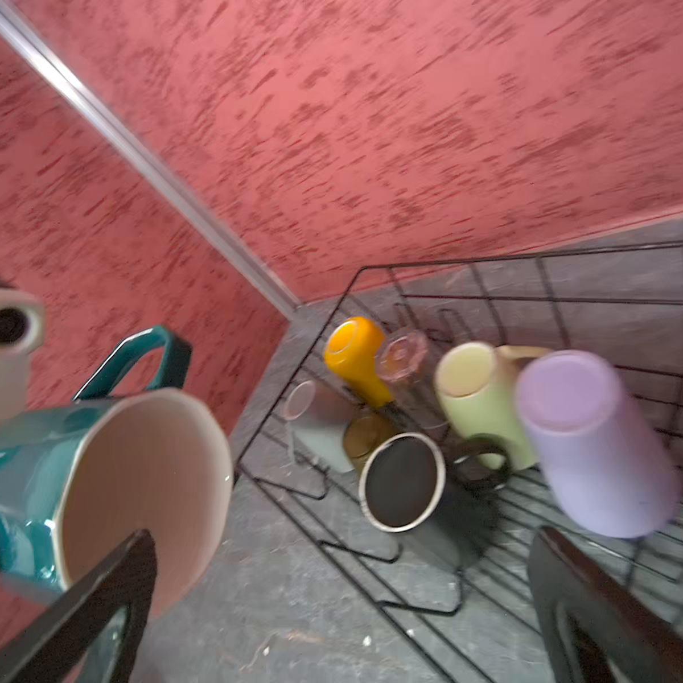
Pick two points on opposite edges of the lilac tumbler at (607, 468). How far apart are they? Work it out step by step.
Actual size ≈ 14.8 cm
Opposite edges: (543, 356), (646, 536)
Size in pixels = √((646 − 543)² + (536 − 356)²) = 207 px
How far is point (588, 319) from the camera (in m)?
0.43
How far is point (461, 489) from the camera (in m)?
0.32
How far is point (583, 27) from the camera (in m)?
0.37
